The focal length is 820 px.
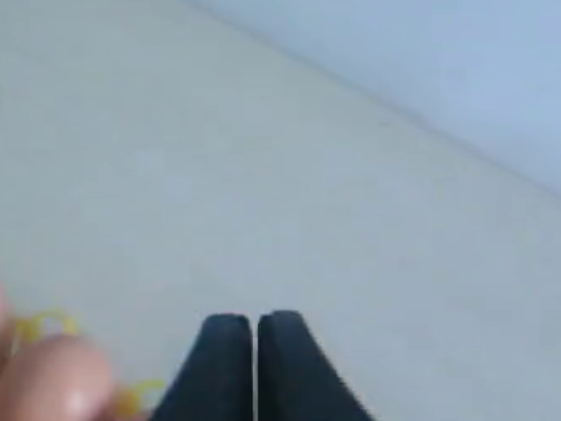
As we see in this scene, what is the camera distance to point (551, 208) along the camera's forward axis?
45.4 centimetres

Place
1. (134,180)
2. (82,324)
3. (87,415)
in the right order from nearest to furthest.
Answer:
(87,415)
(82,324)
(134,180)

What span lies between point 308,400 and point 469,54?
14.27 inches

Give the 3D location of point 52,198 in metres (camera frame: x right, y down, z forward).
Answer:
(-0.110, -0.006, 0.397)

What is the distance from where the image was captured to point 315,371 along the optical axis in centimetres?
9.9

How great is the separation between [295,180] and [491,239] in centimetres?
10.5

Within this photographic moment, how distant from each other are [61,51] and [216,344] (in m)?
0.387

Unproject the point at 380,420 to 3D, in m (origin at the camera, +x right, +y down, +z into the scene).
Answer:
(0.042, 0.087, 0.359)

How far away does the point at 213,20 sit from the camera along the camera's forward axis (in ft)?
1.636

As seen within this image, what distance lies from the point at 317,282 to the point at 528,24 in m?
0.160

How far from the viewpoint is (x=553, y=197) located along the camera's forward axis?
459 mm

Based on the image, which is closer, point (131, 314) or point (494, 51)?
point (131, 314)

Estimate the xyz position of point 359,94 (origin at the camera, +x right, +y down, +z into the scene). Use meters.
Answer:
(0.046, -0.068, 0.480)

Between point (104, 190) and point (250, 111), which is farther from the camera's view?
point (250, 111)

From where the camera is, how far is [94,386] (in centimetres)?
27.3

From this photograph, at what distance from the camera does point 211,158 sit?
431mm

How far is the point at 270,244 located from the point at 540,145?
0.509 feet

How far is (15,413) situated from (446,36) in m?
0.281

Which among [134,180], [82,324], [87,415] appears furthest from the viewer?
[134,180]

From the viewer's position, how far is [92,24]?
1.565 feet

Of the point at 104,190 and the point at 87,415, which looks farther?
the point at 104,190

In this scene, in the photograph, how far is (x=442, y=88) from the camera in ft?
1.475

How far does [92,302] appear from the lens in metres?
0.366
